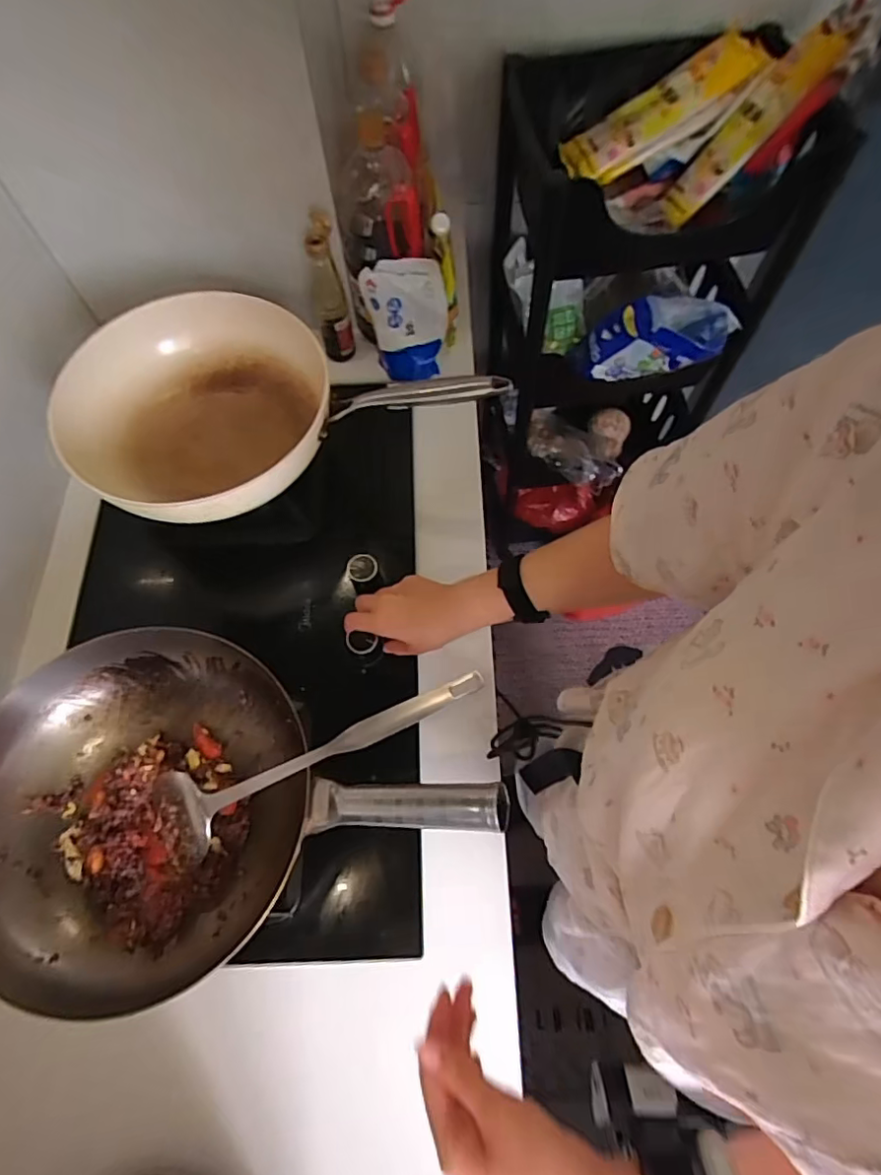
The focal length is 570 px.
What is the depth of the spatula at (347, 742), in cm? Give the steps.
Opposite edges: (186, 848), (477, 672)
Actual size ≈ 30.4 cm
Size in pixels = √((477 − 186)² + (848 − 672)²) = 340 px
Distance from the camera = focal length × actual size ÷ size in pixels = 570 × 30.4 ÷ 340 = 51.0 cm
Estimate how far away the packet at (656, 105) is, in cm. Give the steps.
Opposite edges: (572, 178), (762, 47)
Actual size ≈ 34.9 cm
Size in pixels = √((762 − 572)² + (178 − 47)²) = 231 px
Distance from the camera = focal length × actual size ÷ size in pixels = 570 × 34.9 ÷ 231 = 86.1 cm
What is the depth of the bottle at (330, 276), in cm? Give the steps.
Opposite edges: (310, 207), (342, 362)
Actual size ≈ 22.4 cm
Size in pixels = √((342 − 310)² + (362 − 207)²) = 158 px
Distance from the camera = focal length × actual size ÷ size in pixels = 570 × 22.4 ÷ 158 = 80.8 cm
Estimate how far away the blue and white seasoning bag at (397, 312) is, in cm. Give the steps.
Opposite edges: (392, 259), (425, 380)
Actual size ≈ 18.1 cm
Size in pixels = √((425 − 392)² + (380 − 259)²) = 125 px
Distance from the camera = focal length × actual size ÷ size in pixels = 570 × 18.1 ÷ 125 = 82.5 cm
